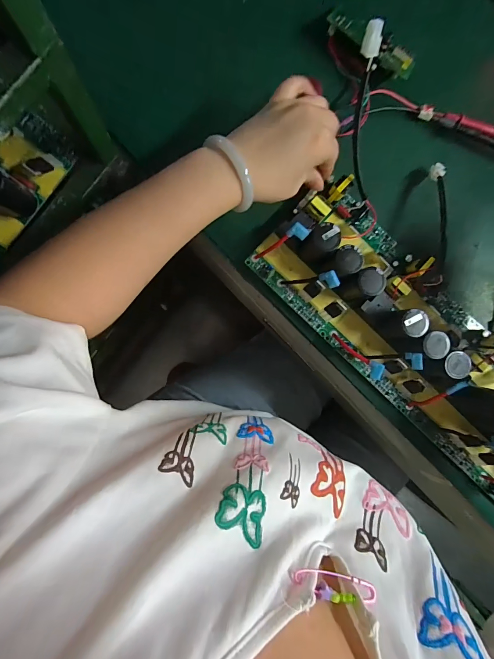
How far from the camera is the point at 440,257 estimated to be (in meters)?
0.35

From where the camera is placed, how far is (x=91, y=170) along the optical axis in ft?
1.03

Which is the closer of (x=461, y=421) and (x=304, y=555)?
(x=304, y=555)

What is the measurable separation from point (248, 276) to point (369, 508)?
0.25m

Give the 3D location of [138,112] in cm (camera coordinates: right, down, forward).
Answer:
(-11.5, -23.2, 34.9)

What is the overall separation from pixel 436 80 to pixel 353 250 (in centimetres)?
31.4

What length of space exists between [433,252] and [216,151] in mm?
248

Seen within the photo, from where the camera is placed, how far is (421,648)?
0.21 m

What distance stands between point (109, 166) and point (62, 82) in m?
0.10

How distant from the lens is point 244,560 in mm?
188

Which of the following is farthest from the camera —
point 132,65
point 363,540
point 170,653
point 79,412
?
point 132,65

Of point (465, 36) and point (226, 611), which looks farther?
point (465, 36)

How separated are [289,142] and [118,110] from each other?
197 millimetres

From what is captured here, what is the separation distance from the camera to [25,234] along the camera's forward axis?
0.32m

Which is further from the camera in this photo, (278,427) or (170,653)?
(278,427)

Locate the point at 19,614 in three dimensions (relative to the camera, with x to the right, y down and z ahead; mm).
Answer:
(-87, 110, 126)

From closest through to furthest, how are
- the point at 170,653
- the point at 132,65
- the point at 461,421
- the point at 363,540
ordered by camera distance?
the point at 170,653 < the point at 363,540 < the point at 132,65 < the point at 461,421

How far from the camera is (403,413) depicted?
37.5cm

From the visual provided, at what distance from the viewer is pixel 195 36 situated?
0.36 meters

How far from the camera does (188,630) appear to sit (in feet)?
0.48

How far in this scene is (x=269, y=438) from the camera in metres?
0.27

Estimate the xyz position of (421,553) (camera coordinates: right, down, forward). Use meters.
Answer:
(0.136, 0.175, 0.255)

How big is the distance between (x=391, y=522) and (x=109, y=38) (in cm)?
51.9
